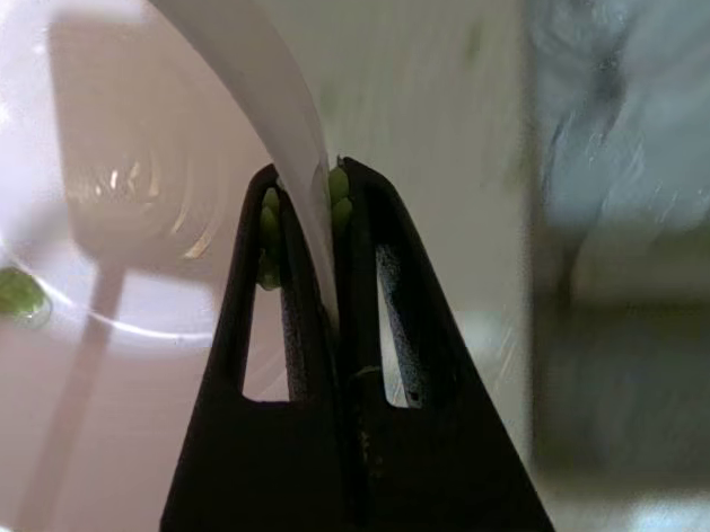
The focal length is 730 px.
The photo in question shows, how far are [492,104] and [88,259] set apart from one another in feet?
0.564

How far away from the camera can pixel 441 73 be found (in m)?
0.280

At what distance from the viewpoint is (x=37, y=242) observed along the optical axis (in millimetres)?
174

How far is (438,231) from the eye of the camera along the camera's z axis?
296mm

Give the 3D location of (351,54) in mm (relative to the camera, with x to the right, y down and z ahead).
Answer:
(-2, -81, 275)

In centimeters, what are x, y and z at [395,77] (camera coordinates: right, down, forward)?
(1.5, -7.3, 27.9)

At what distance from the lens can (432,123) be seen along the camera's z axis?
0.285 m

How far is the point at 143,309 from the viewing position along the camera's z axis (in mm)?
183

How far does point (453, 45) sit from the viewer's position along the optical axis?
0.911 ft

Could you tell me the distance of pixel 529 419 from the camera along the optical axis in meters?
0.331

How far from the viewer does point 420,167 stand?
289mm

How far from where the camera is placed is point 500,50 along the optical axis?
0.919 ft

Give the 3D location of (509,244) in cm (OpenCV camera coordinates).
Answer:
(6.0, -0.9, 30.4)
